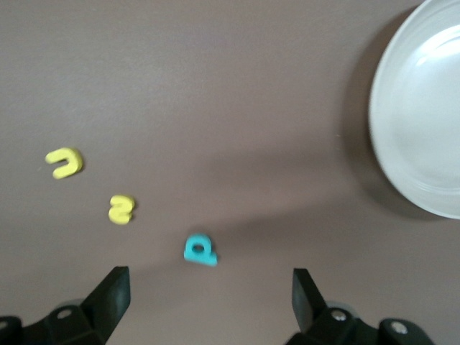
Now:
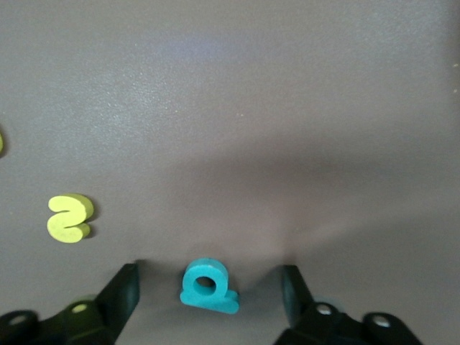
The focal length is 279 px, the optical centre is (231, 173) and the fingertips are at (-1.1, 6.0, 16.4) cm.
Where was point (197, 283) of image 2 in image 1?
[193, 247]
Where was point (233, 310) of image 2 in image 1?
[214, 264]
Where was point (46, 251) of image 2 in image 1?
[107, 230]
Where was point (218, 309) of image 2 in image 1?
[205, 263]
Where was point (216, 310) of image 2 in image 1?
[204, 263]
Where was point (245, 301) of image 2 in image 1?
[221, 257]
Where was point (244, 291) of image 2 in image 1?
[220, 252]
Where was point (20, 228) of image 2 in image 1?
[90, 215]
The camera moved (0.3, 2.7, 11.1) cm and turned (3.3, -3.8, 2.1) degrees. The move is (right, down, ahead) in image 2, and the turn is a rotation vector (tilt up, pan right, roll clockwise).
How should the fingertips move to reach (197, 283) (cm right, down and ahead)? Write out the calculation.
Same point in image 1: (193, 247)
Lens distortion: small
With the camera's turn undone = (193, 247) rotated by (-3.3, 3.8, -2.1) degrees = (214, 265)
Parallax in y = 265 - 283 = -18 px
Pixels from centre = 265 - 173 = 92 px
Depth = (focal length * move down - pixels from centre * move ahead) / parallax = (279 * 2.7 - 92 * 11.1) / (-18) = (753.3 - 1021.2) / (-18) = -267.9 / (-18) = 14.9 cm
Right of the camera = (x - centre x) * depth / focal length = (197 - 231) * 14.9 / 279 = -1.8 cm
Down from the camera = (y - centre y) * depth / focal length = (283 - 173) * 14.9 / 279 = 5.9 cm
Offset = (right, down, depth) - fingertips = (-1.8, 5.9, 14.9) - (-1.1, 6.0, 16.4) = (-0.7, -0.1, -1.5) cm
Is that point where the fingertips would close? yes
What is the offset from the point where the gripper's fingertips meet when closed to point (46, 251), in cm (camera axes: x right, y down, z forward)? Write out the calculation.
Same point in image 1: (107, 230)
Lens distortion: small
With the camera's turn undone = (107, 230) rotated by (-3.3, 3.8, -2.1) degrees = (129, 249)
Parallax in x = 129 - 46 = 83 px
Pixels from centre = 129 - 231 = -102 px
Depth = (focal length * move right - pixels from centre * move ahead) / parallax = (279 * 0.3 - (-102) * 11.1) / 83 = (83.7 - (-1132.2)) / 83 = 1215.9 / 83 = 14.6 cm
Right of the camera: about -9.8 cm
Down from the camera: about 4.2 cm
Offset = (right, down, depth) - fingertips = (-9.8, 4.2, 14.6) - (-1.1, 6.0, 16.4) = (-8.7, -1.8, -1.8) cm
Is that point where the fingertips would close? no
